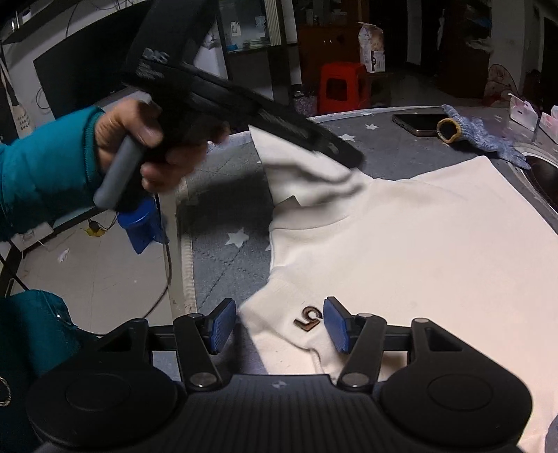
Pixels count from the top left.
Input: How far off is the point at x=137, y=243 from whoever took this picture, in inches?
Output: 43.9 inches
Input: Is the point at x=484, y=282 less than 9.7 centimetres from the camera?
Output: no
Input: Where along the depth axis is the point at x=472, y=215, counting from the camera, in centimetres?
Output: 21.2 centimetres
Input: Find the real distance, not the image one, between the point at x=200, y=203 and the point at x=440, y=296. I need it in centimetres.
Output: 24.4 centimetres
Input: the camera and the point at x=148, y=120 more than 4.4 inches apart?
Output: yes
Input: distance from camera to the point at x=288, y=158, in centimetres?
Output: 29.1 centimetres
